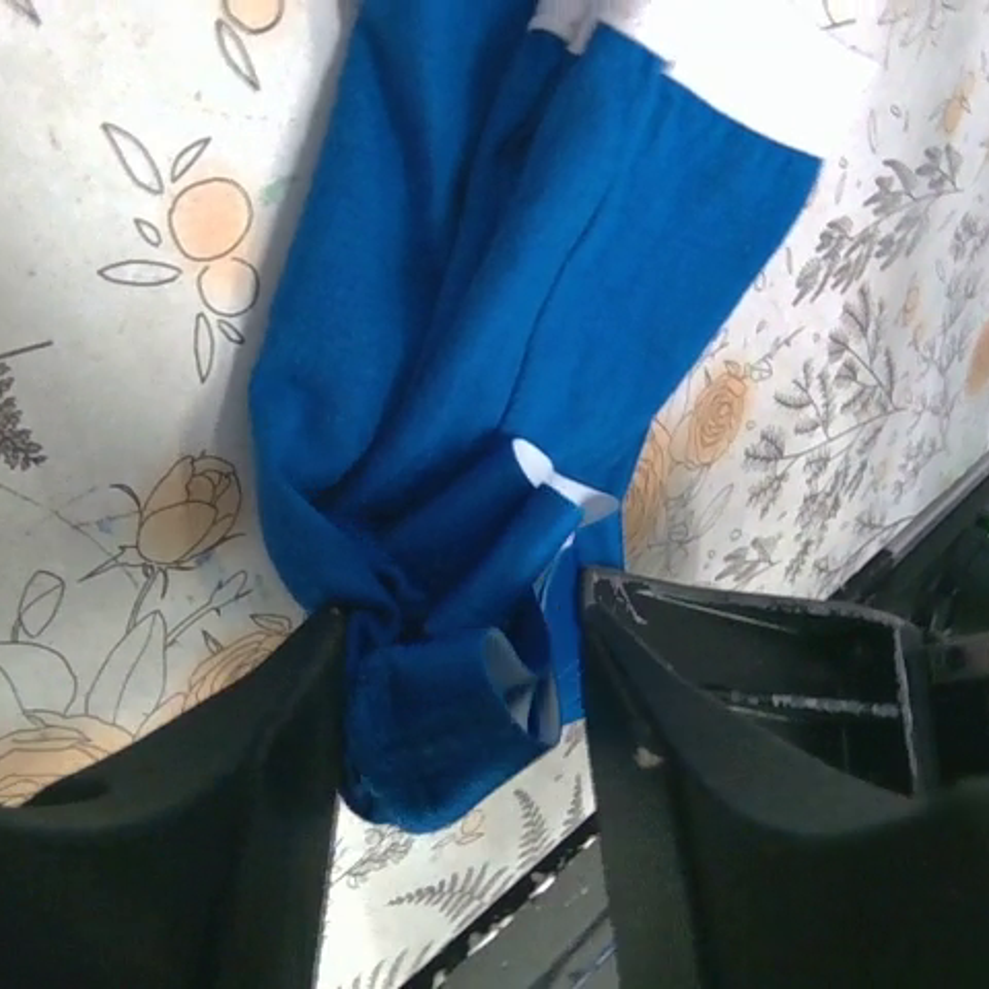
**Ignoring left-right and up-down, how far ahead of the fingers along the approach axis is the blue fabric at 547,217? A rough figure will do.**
4 cm

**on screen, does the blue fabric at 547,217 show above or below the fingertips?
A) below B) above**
B)

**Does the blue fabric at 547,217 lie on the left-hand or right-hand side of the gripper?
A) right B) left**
A)

